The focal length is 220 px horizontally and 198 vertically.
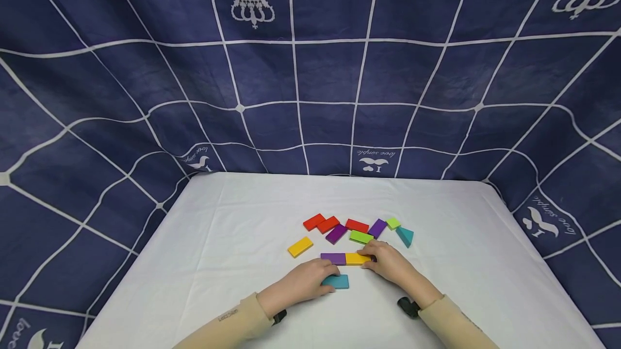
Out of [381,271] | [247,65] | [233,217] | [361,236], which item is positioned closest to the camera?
[381,271]

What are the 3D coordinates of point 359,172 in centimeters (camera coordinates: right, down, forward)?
(15.7, -0.8, 77.8)

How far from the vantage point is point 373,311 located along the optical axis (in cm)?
45.2

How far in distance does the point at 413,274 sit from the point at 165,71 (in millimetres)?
748

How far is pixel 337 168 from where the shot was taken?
2.589 ft

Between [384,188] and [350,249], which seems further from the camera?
[384,188]

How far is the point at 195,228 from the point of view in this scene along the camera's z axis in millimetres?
623

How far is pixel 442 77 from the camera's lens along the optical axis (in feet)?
1.542

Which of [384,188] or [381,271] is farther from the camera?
[384,188]

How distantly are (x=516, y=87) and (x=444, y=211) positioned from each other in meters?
0.374

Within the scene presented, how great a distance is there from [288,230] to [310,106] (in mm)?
380

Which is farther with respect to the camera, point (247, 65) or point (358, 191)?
point (358, 191)

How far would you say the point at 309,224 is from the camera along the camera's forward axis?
2.030 ft

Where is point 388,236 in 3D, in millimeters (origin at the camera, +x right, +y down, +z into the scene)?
(195, 182, 590)

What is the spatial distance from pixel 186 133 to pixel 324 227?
0.500 m

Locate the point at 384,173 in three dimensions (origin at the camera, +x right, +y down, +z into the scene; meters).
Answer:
(0.239, -0.002, 0.756)

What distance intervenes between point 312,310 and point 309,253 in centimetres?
13.5

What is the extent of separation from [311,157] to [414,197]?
0.350 m

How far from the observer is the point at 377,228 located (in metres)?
0.603

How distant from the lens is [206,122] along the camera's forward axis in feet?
2.077

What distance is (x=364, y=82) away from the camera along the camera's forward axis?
0.530 meters

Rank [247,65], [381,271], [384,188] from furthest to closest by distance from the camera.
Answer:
1. [384,188]
2. [247,65]
3. [381,271]

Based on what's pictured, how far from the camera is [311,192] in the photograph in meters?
0.709
